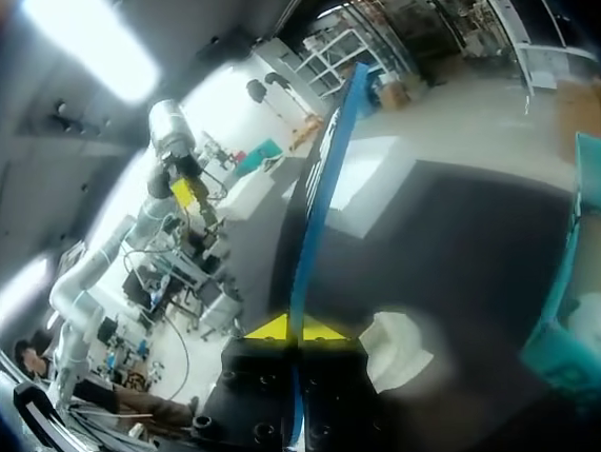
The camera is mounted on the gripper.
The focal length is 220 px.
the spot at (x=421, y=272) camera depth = 14.0 inches
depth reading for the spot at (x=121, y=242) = 25.9 inches
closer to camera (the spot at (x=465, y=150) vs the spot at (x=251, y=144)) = the spot at (x=465, y=150)
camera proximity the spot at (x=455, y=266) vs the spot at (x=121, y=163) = the spot at (x=455, y=266)
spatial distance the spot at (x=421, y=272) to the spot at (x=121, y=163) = 192.2 inches
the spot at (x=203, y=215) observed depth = 15.2 inches
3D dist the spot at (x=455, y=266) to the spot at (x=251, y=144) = 178.8 inches
